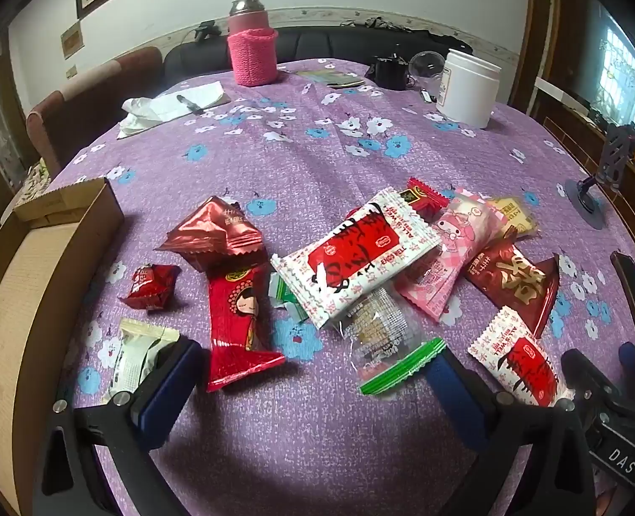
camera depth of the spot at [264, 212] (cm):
16.6
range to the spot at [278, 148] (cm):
20.8
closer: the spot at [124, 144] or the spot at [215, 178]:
spot at [215, 178]
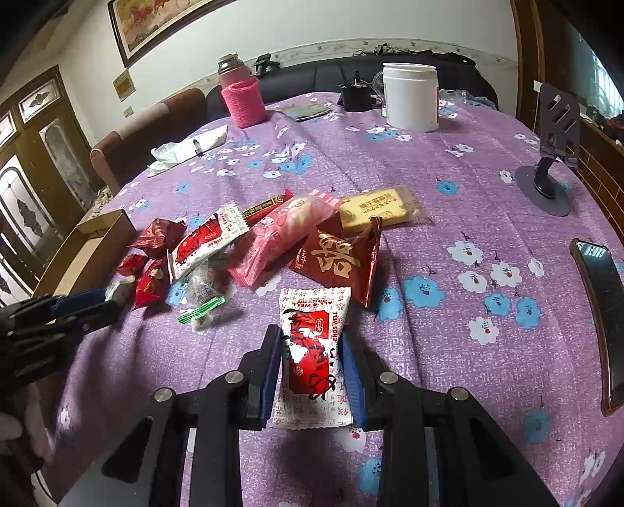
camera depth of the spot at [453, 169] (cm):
20.8
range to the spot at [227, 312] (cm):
15.5
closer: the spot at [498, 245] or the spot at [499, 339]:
spot at [499, 339]
